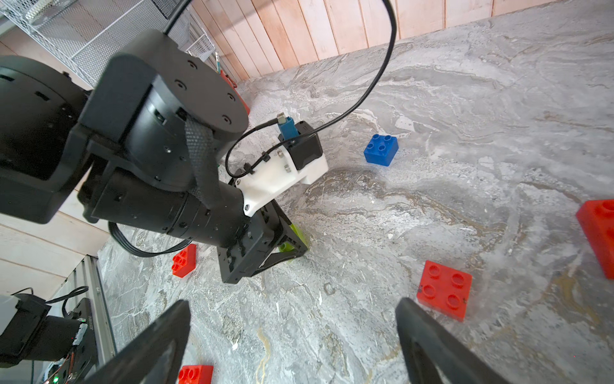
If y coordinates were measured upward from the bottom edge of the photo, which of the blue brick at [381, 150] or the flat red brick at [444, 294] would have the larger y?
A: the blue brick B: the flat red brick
A

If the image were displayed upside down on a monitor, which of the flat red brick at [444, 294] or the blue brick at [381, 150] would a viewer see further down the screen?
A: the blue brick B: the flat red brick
A

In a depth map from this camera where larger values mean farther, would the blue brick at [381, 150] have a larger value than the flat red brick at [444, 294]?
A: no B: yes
B

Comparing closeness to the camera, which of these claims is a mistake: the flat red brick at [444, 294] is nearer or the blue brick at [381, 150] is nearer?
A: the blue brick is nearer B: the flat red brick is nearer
A

